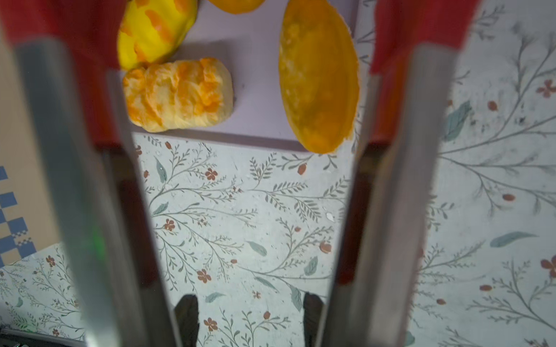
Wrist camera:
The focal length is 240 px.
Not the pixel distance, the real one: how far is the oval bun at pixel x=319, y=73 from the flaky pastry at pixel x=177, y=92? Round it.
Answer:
12 cm
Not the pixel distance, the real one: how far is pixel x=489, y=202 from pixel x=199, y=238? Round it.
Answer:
28 cm
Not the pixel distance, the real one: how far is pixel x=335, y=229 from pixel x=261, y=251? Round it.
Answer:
8 cm
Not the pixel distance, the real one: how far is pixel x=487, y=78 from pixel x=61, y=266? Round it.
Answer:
56 cm
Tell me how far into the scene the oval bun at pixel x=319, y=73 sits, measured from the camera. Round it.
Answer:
17 cm
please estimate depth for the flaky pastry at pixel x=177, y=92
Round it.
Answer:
20 cm
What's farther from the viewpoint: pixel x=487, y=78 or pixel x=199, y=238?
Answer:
Pixel x=199, y=238
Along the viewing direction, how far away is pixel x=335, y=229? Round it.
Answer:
25 cm
